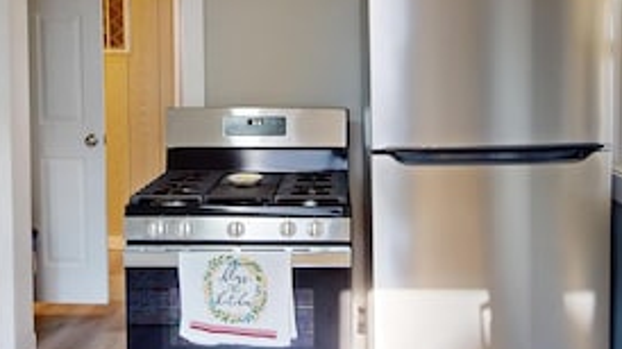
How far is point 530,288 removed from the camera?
7.47 feet

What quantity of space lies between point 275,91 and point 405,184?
41.4 inches

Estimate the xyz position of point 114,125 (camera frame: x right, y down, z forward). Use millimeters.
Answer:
(-1323, -339, 4871)

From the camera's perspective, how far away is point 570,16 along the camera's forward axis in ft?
7.01

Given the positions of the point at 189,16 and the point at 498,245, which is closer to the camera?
the point at 498,245

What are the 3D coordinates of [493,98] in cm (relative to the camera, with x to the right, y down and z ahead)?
(56, -24, 219)

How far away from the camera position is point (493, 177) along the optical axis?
7.27 feet

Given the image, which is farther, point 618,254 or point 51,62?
point 51,62

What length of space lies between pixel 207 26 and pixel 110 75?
196 centimetres

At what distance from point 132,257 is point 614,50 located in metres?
1.72

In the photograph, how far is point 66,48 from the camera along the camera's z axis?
3764 mm

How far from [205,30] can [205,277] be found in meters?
1.21

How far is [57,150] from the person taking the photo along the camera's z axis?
388 centimetres

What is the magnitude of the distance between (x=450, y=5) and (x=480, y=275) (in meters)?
0.83

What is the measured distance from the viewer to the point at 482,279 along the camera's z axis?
7.45 ft

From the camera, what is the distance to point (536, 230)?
224 cm

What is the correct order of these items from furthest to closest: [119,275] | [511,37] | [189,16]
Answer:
[119,275] > [189,16] > [511,37]

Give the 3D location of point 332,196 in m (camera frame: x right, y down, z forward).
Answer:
(0.07, 0.07, 2.45)

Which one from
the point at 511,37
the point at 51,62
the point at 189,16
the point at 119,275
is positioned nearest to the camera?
the point at 511,37

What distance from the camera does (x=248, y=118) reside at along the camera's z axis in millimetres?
2977

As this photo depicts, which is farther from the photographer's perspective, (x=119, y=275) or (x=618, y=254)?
(x=119, y=275)

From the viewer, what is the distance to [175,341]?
2425 millimetres

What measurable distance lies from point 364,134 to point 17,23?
1.60 meters
